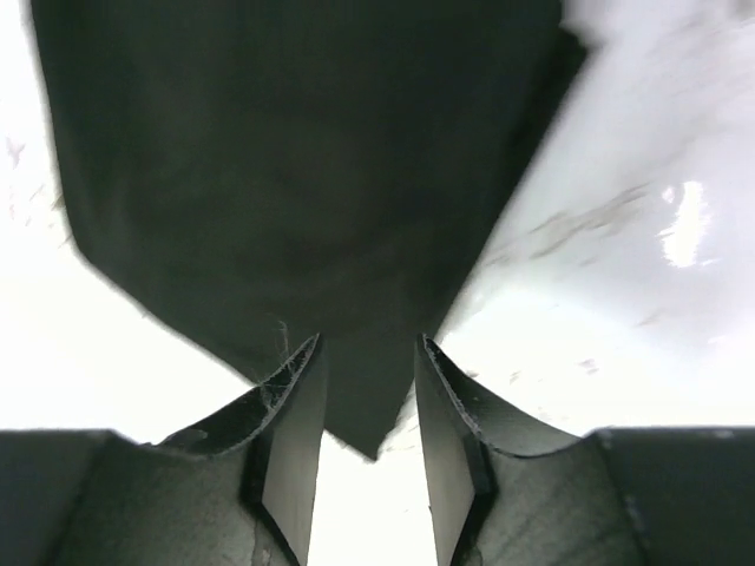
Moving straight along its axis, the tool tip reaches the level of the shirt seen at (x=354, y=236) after 0.061 metres.
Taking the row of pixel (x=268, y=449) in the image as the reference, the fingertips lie above it.
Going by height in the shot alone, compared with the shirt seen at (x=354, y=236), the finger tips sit lower.
